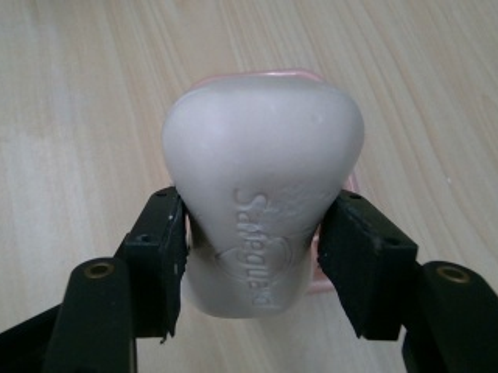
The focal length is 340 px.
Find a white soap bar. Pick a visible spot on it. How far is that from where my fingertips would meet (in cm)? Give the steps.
Where the fingertips would meet: pixel (247, 206), depth ≈ 11.2 cm
White soap bar: pixel (263, 134), depth ≈ 6.8 cm
Ahead = object depth - fingertip depth = 6.8 - 11.2 = -4.4 cm
Right of the fingertips ≈ 0.0 cm
Down from the fingertips ≈ -1.7 cm
Straight-line distance = √(ahead² + right² + down²) = √((-4.4)² + 0.0² + (-1.7)²) = 4.7 cm
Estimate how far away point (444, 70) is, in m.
0.236
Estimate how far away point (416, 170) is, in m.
0.216
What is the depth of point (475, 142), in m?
0.223
